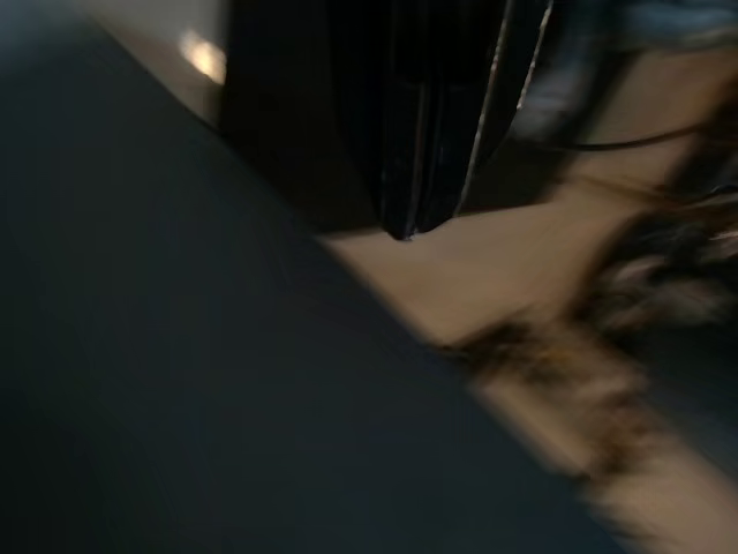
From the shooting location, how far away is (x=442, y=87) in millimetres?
67

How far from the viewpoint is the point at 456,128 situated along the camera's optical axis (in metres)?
0.07

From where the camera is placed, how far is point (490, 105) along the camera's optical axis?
7.1 centimetres

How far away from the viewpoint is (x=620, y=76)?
810mm

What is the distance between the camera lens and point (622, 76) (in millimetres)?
811

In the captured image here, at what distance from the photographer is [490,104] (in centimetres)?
7.0

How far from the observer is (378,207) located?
0.312 feet

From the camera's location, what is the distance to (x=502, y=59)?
6.5 centimetres

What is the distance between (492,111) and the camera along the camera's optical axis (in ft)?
0.23

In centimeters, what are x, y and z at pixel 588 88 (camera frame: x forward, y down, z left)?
(79.4, -34.6, -39.0)
